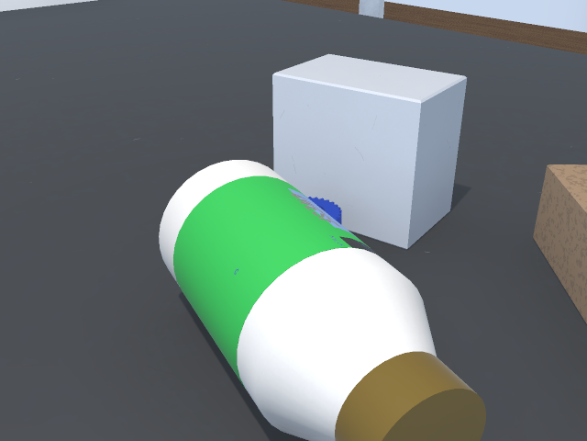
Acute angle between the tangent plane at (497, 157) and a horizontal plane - 0°
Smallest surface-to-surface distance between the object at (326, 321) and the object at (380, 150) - 39 mm
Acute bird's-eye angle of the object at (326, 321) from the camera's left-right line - 63°
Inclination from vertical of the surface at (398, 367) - 82°
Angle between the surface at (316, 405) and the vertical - 10°
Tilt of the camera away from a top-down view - 62°
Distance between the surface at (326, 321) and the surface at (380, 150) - 116 mm
